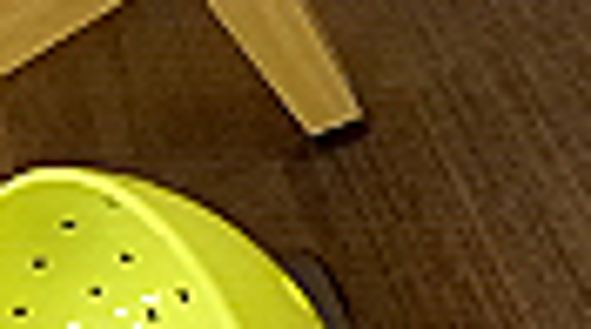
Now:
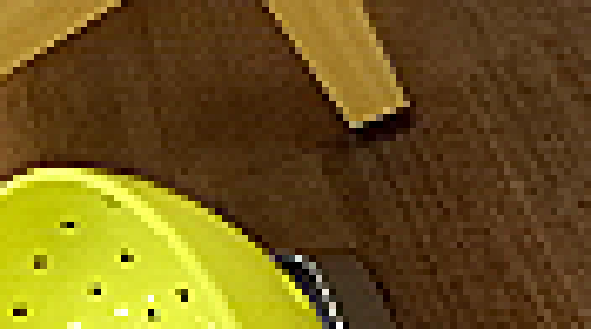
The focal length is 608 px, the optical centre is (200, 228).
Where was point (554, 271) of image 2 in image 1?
[497, 271]
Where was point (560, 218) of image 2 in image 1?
[503, 220]
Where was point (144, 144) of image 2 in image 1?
[117, 150]
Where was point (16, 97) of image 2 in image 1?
out of view
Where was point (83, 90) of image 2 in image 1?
[57, 99]
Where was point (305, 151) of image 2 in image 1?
[268, 158]
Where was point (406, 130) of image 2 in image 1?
[361, 138]
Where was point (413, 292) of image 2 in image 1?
[368, 291]
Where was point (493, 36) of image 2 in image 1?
[441, 51]
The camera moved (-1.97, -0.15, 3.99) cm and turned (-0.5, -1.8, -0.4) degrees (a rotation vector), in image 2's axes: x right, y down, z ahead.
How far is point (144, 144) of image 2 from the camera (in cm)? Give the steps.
Match in image 1: (117, 150)
Lens distortion: small
Corrected for the turn = (117, 150) rotated by (0.5, 1.8, 0.4) degrees = (137, 144)
Shift in x = 137 - 144 = -7 px, too small to triangulate
Depth ≈ 111.2 cm
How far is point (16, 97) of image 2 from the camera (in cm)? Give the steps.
Match in image 1: out of view, so can't triangulate
Depth ≈ 134.1 cm
